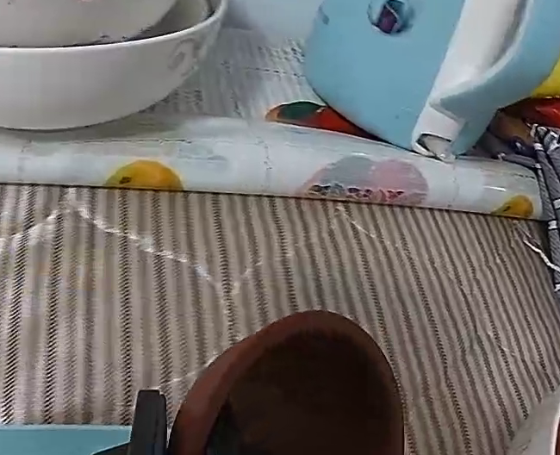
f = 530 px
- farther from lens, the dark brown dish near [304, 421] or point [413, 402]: point [413, 402]
